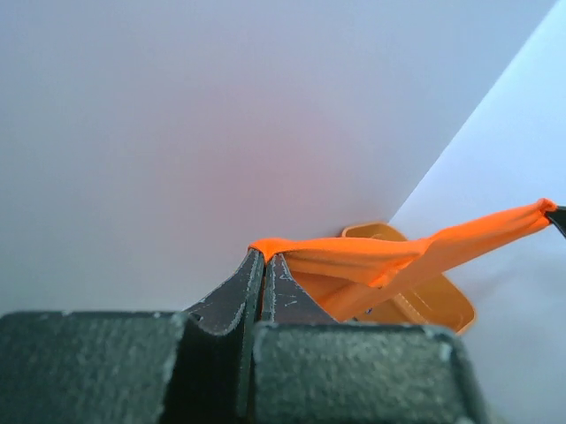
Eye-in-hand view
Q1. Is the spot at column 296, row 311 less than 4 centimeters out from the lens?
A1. No

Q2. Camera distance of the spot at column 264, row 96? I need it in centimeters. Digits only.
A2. 51.0

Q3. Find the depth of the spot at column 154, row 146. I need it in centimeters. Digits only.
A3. 45.9

